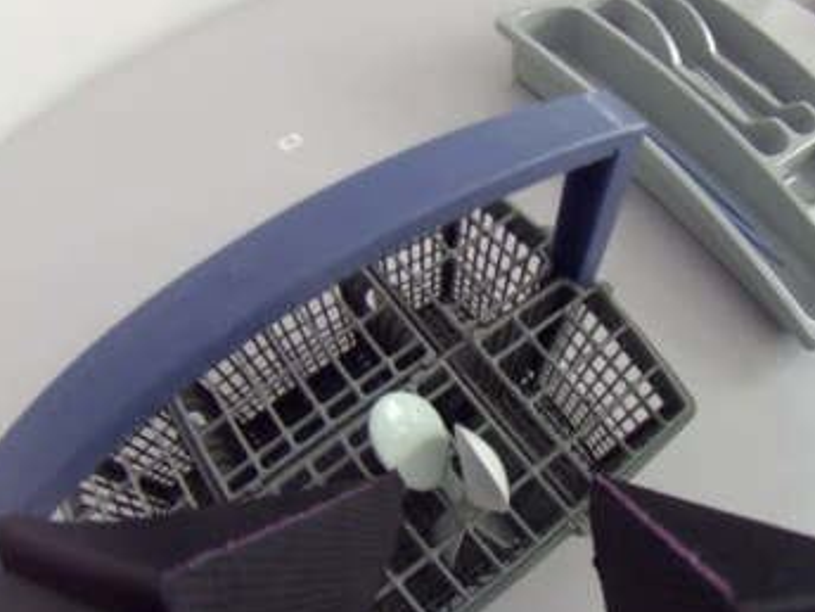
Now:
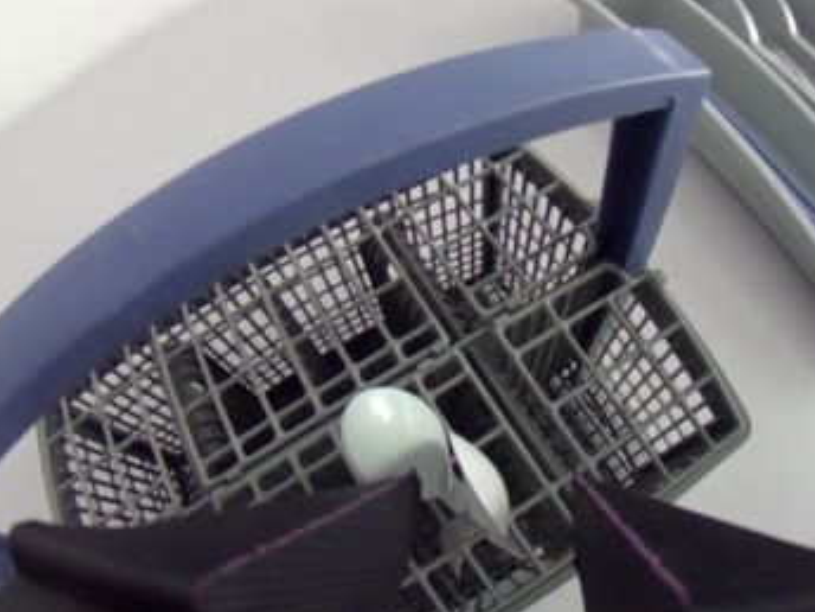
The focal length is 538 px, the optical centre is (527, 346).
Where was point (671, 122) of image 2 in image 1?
[617, 165]
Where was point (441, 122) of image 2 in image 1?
[460, 182]
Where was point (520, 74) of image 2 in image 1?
[508, 141]
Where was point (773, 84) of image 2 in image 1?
[695, 103]
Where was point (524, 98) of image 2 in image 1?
[515, 160]
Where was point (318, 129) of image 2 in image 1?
[372, 189]
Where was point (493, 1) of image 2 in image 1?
[430, 37]
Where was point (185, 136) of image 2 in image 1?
[146, 179]
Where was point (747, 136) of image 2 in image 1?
[672, 153]
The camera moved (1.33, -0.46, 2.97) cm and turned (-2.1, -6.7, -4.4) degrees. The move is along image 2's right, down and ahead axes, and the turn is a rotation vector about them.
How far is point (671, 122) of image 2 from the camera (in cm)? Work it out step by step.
Match in image 1: (617, 165)
Lens distortion: too large to triangulate
Depth by eye ≈ 10.4 cm
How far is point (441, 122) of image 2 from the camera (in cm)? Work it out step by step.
Match in image 1: (460, 182)
Lens distortion: too large to triangulate
Depth by eye ≈ 7.0 cm
